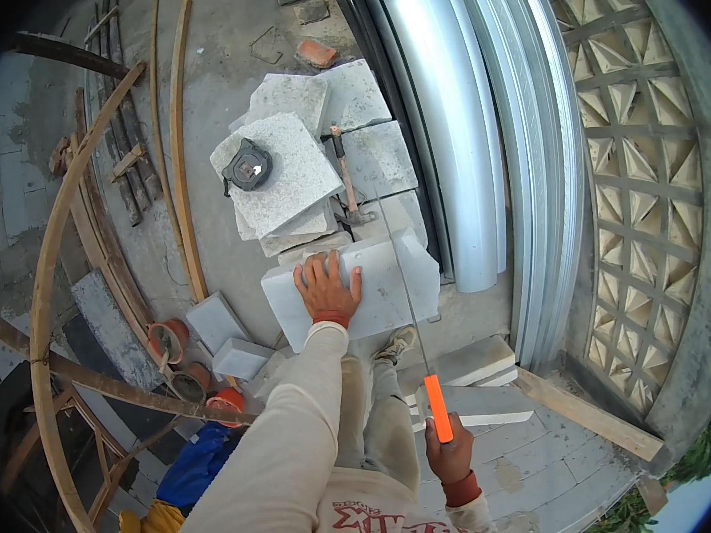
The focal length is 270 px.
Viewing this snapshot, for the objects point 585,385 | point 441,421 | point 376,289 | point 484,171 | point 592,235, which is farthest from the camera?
point 585,385

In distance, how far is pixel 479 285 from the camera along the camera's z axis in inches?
39.64

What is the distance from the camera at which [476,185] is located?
0.750 meters

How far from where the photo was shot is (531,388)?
1201 millimetres

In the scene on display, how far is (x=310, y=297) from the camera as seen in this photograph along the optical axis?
54.6cm

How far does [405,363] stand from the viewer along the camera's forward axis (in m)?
1.341

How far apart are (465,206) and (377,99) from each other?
0.417 meters

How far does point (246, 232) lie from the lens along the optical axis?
0.595 metres

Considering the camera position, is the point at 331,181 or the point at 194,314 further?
the point at 194,314

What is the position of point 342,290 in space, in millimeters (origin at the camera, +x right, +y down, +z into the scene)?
(-25, 47, 534)

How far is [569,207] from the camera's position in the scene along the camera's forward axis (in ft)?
2.526

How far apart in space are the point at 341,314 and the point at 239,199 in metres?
0.311

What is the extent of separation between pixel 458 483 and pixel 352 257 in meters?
0.465

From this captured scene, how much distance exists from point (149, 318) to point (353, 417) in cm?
139.1

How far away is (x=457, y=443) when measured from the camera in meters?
0.331

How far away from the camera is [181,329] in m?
1.277

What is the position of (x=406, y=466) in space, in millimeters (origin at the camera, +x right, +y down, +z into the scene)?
(117, 469, 509)

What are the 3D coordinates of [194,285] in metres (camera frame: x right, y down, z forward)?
(-0.787, 0.089, 1.172)

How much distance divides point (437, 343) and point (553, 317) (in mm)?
626

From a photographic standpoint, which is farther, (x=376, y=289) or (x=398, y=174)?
(x=398, y=174)

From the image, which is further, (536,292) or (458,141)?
(536,292)

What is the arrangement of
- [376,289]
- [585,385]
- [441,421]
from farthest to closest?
[585,385] → [376,289] → [441,421]

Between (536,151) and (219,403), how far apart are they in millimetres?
2069
